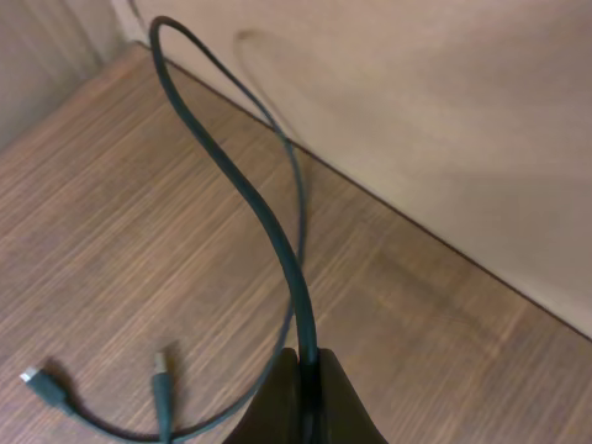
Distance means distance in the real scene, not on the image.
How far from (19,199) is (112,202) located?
72 mm

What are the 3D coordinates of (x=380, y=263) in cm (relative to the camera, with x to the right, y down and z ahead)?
(5.9, 2.9, 27.7)

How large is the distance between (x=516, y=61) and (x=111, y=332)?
27.0cm

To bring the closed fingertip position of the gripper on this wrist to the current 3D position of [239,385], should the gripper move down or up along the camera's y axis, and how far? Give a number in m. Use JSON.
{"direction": "down", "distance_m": 0.067}

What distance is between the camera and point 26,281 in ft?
0.923

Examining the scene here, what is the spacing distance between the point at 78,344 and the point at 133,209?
0.099 metres

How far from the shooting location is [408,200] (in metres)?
0.268

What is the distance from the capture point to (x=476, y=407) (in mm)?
240

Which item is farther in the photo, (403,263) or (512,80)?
(403,263)

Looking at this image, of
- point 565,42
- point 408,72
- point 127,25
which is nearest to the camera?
point 565,42

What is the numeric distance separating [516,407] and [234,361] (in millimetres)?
176

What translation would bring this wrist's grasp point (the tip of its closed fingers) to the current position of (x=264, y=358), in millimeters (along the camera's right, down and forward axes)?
(-23, 52, 162)

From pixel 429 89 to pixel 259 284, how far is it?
0.538 ft

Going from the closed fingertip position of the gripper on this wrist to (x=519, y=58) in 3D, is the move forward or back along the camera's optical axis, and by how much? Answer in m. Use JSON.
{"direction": "forward", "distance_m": 0.044}

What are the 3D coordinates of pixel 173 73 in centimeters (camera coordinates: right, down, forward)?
(-10.6, -12.9, 34.9)

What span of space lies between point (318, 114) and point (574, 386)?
23.6 centimetres

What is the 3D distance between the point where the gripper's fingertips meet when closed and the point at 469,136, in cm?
14.2

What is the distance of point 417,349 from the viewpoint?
0.255m

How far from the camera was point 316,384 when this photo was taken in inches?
3.11

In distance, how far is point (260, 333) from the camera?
262 mm

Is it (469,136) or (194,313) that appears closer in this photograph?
(469,136)

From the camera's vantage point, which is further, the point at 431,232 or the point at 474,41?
the point at 431,232

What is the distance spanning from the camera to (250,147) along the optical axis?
0.316m

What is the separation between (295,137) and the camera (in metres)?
0.308

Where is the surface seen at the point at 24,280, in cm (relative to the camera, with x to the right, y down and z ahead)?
(-18.9, 4.1, 28.2)

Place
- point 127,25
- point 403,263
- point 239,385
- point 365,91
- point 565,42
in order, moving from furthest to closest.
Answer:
point 127,25 > point 403,263 > point 239,385 > point 365,91 > point 565,42

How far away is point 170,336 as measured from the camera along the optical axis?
0.264 metres
